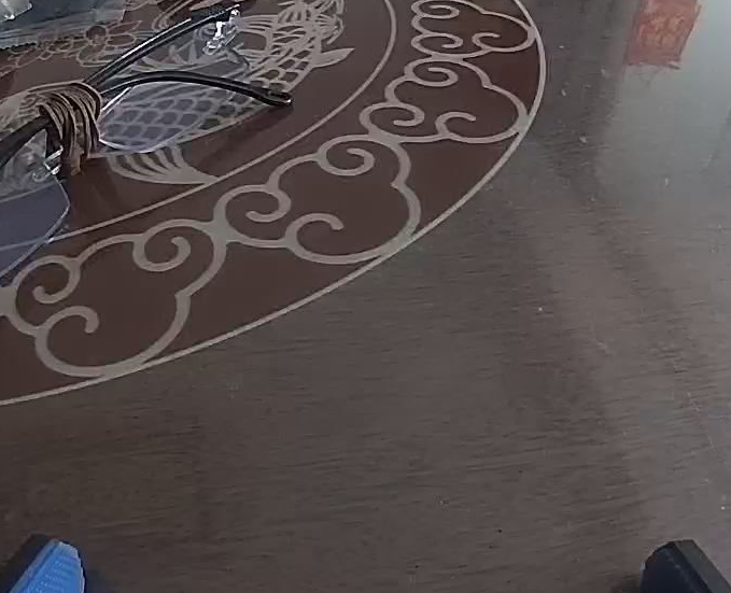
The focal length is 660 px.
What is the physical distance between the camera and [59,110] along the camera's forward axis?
164 mm

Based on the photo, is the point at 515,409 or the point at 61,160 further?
the point at 61,160

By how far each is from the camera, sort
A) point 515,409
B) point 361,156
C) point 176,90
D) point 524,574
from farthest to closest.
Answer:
point 176,90 → point 361,156 → point 515,409 → point 524,574

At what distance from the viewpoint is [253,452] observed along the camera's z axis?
0.122m

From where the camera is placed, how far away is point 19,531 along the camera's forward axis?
109mm

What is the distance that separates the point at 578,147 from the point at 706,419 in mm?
91

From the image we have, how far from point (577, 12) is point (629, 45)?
0.100ft

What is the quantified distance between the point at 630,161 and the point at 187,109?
134 millimetres

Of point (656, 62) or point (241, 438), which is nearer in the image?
point (241, 438)

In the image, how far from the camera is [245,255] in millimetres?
155

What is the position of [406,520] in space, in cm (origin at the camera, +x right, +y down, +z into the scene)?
(0.7, 4.0, 11.4)

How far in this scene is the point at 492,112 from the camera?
0.195 meters

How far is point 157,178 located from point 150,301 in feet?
0.147

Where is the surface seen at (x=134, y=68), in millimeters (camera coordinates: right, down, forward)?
(-81, -82, 215)

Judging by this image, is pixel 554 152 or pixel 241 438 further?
pixel 554 152

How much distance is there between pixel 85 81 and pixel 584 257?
6.79 inches

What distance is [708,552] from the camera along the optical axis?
0.353 ft

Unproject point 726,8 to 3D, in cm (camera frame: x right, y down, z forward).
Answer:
(17.9, -14.8, 27.4)

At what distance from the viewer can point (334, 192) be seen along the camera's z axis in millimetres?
169

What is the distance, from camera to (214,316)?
5.62 inches

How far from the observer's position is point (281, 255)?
0.508 feet

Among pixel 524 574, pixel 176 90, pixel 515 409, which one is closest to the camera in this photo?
pixel 524 574

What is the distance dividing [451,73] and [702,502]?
152mm
